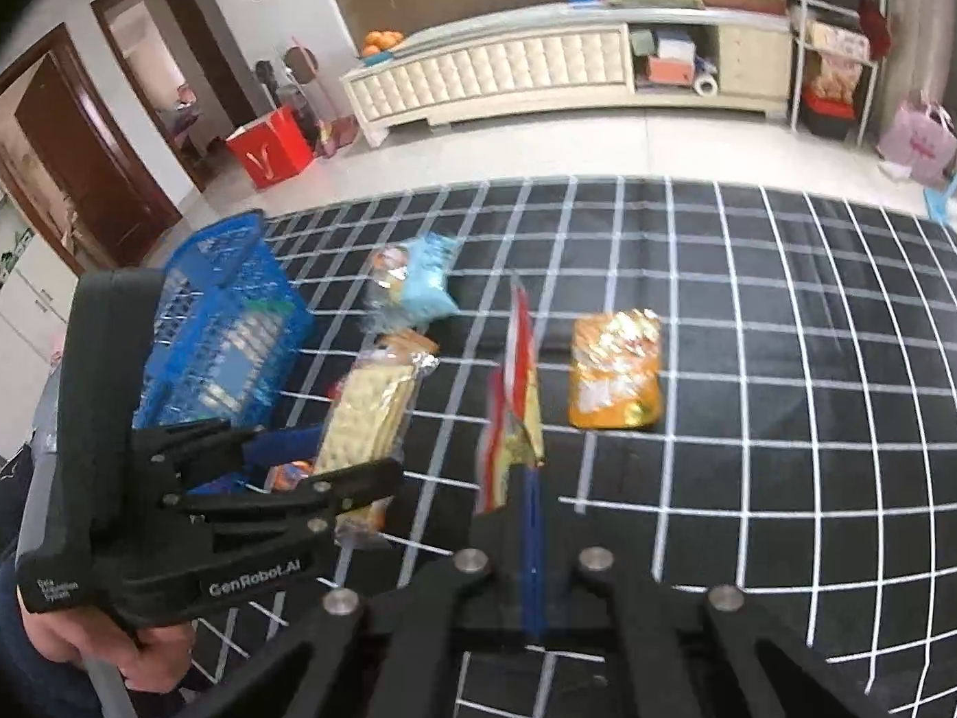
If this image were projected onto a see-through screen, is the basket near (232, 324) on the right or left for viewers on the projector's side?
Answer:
Left
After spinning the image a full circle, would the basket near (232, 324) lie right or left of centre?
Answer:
Left
